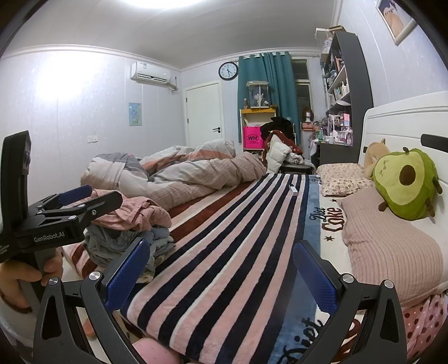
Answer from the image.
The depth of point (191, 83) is 3.259 metres.
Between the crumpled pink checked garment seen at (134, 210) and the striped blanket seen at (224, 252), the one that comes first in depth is the crumpled pink checked garment.
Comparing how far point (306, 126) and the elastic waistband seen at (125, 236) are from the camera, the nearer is the elastic waistband seen at (125, 236).
